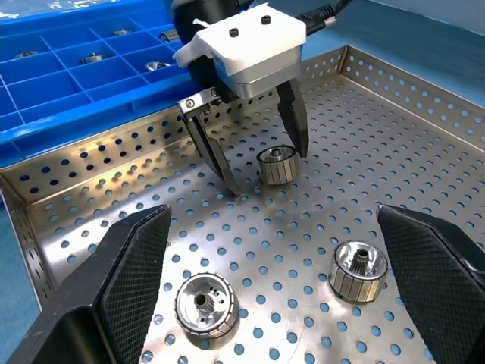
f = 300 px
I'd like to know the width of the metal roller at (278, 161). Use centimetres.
I'd put it at 3.3 centimetres.

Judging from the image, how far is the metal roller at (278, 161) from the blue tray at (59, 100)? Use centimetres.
~20.2 centimetres

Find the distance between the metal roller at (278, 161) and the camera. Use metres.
Maybe 0.246 metres.

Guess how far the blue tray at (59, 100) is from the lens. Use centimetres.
I'd say 26.4 centimetres.

